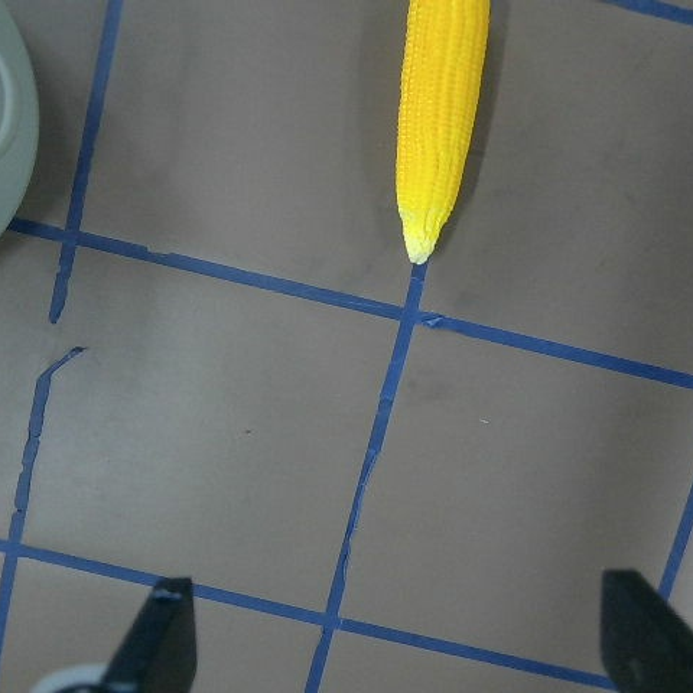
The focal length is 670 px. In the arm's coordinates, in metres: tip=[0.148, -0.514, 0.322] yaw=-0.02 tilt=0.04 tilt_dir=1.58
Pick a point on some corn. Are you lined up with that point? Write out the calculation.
Corn: pixel (448, 29)
Where the gripper would land: (365, 399)
Offset right in the image ~ 0.054 m
Offset up in the image ~ 0.233 m
Image right, in the arm's axes = (cos(yaw), sin(yaw)) = (cos(-0.02), sin(-0.02)) = (1.000, -0.020)
Image up, in the arm's axes = (-sin(yaw), cos(yaw)) = (0.020, 1.000)
Move = offset right * image right + offset up * image up = 0.054 * (1.000, -0.020) + 0.233 * (0.020, 1.000) = (0.059, 0.232) m
New position = tip + move = (0.148, -0.514) + (0.059, 0.232) = (0.207, -0.282) m
Length of the move = sqrt(0.059**2 + 0.232**2) = 0.239 m
Lined up (within 0.02 m)? 0.239 >= 0.02, so no
